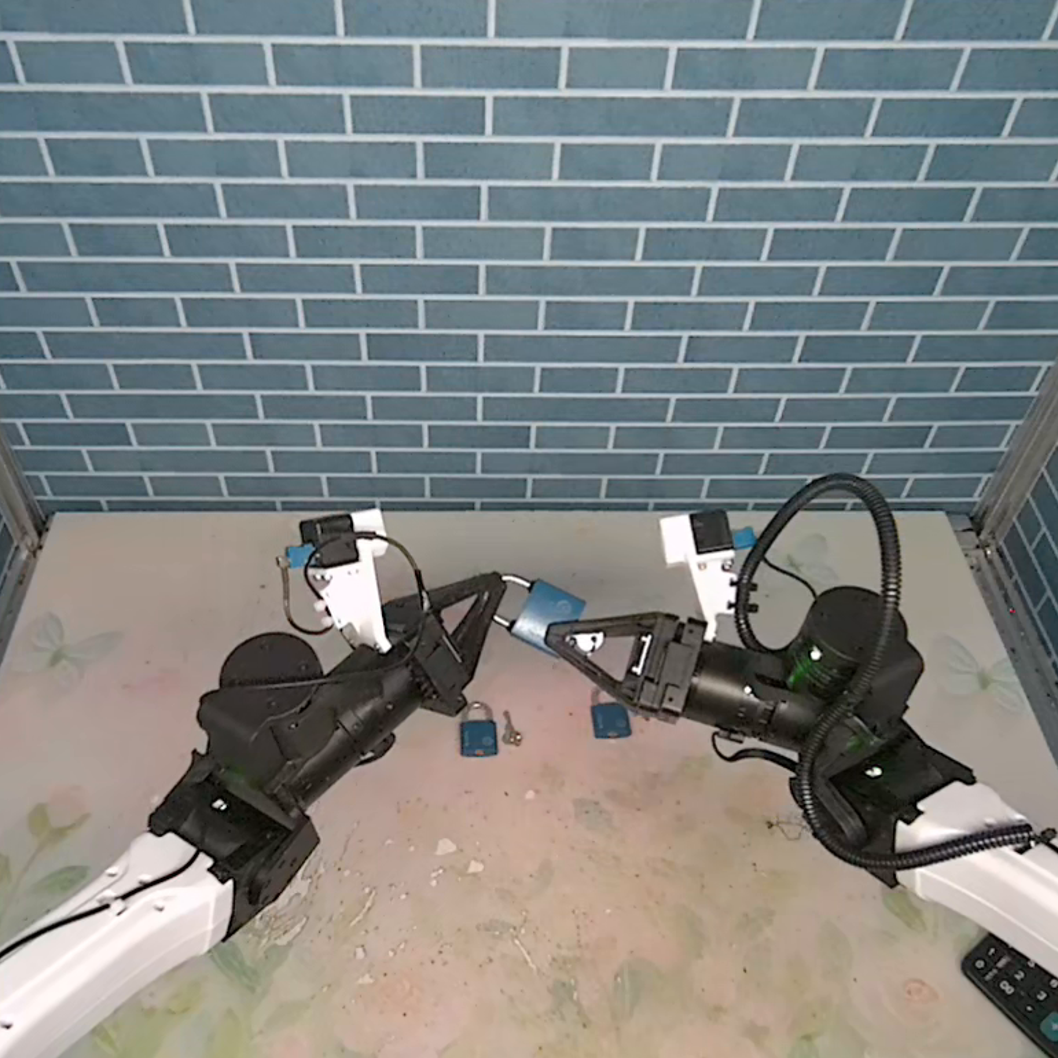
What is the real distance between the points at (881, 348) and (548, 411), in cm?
36.1
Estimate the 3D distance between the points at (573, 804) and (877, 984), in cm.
30.9
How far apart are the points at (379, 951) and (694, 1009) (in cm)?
27.7
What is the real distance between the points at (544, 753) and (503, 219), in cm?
52.5
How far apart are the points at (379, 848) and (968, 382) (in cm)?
81.4
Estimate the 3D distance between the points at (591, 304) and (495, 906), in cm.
60.5
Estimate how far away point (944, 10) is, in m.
0.83
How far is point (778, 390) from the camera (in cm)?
112.4
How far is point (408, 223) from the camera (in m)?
0.97
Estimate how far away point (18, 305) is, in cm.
104.3
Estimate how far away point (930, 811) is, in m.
0.58
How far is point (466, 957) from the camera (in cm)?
89.6
